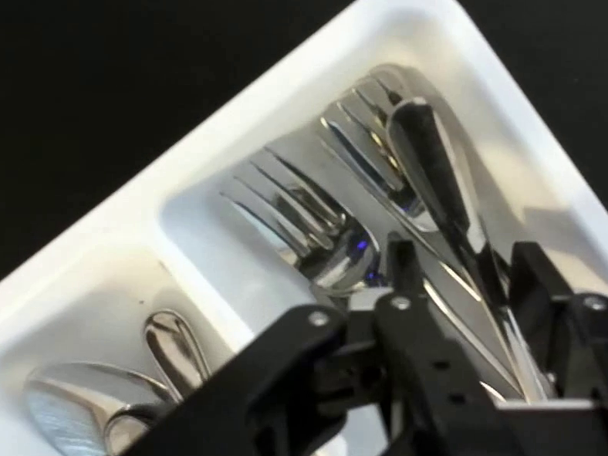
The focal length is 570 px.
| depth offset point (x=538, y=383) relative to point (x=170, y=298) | -3.3 cm |
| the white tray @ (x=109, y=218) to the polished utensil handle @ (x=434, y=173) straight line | 8.8 cm |
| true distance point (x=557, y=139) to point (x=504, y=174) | 3.4 cm |
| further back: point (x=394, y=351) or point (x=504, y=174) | Point (x=504, y=174) |
